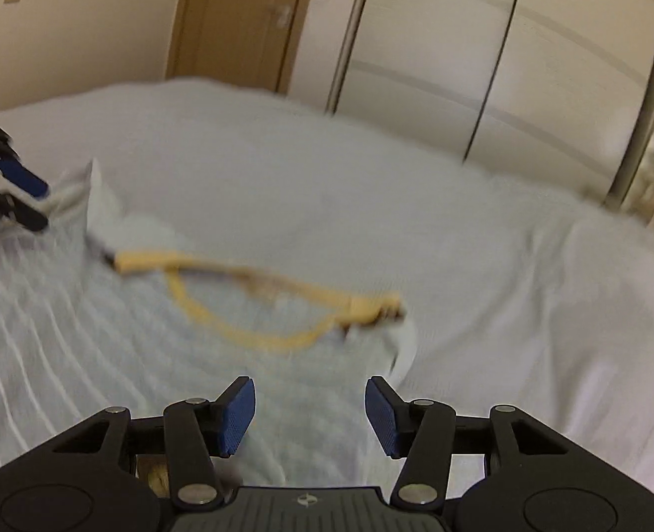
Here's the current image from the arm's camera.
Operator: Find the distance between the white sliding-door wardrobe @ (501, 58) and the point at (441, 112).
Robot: Just about 1.5 feet.
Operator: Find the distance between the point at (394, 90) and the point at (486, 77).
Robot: Just about 1.5 feet.
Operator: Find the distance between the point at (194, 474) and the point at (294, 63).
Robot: Just about 6.5 feet.
